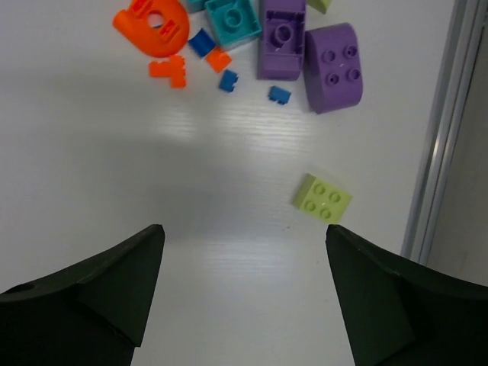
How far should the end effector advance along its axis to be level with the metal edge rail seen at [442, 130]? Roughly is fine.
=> 14 centimetres.
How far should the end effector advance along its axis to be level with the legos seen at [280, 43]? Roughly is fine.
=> 14 centimetres.
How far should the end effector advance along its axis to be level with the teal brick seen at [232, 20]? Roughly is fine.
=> 16 centimetres.
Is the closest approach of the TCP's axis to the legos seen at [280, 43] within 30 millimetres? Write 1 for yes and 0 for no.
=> 0
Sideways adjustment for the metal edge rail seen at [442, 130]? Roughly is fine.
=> Right: 19 centimetres.
